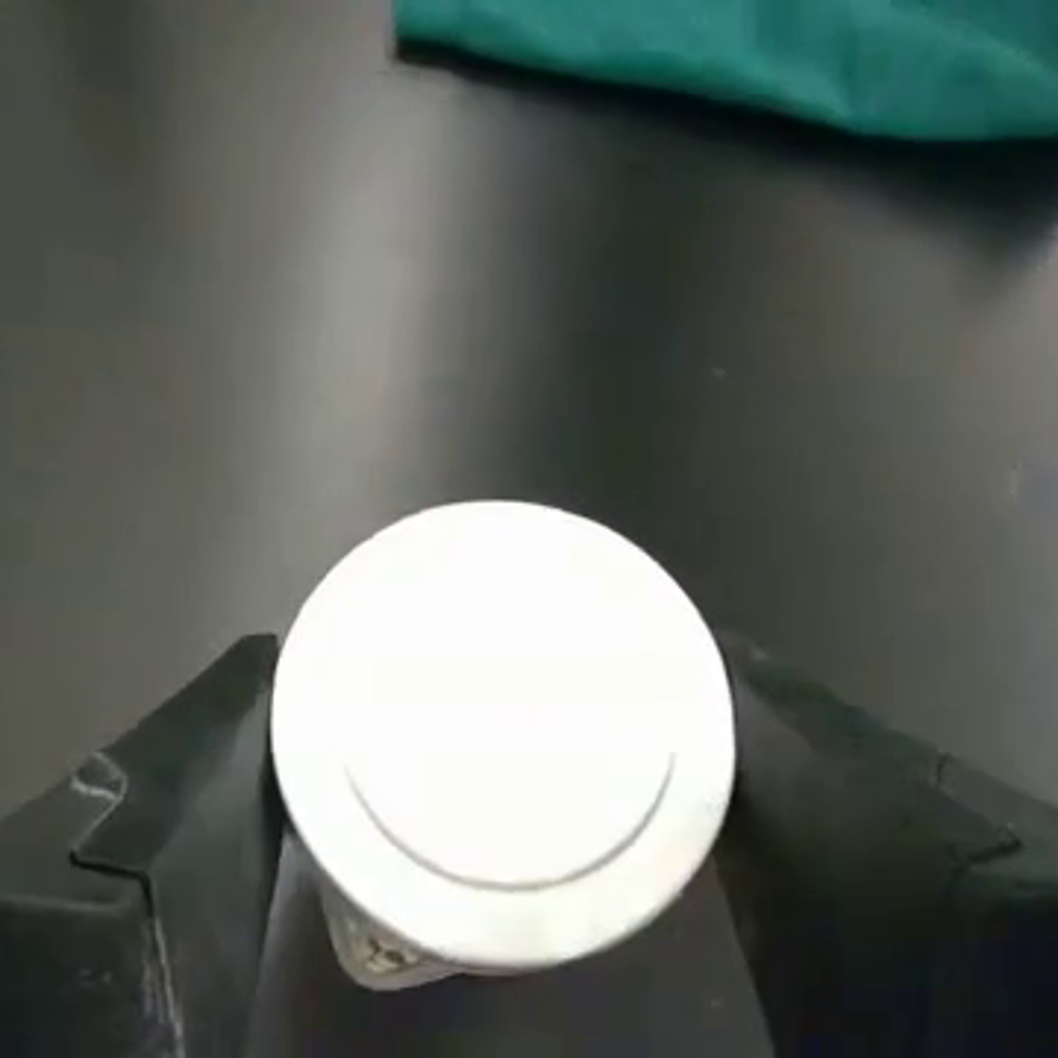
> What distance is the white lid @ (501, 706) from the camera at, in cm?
9.0 centimetres
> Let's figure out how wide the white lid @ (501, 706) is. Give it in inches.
1.7 inches
